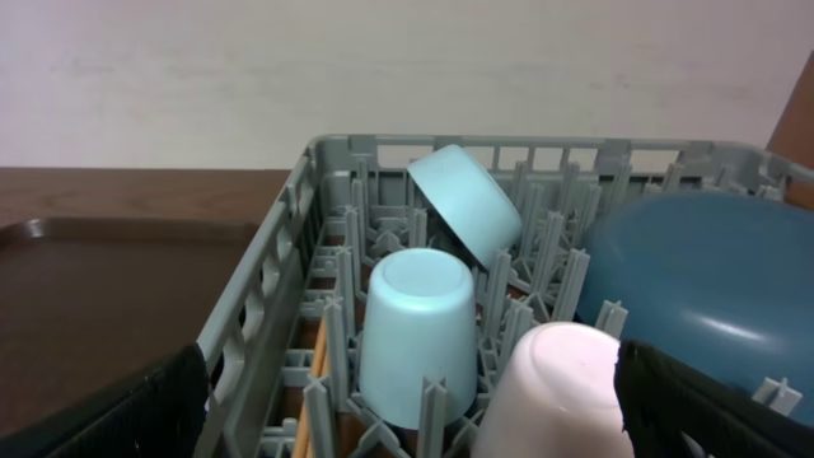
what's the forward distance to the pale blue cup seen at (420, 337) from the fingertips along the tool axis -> 9.4 cm
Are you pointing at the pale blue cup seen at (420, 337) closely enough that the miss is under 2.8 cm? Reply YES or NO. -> NO
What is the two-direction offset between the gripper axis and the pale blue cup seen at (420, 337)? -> right by 0.8 cm; down by 6.6 cm
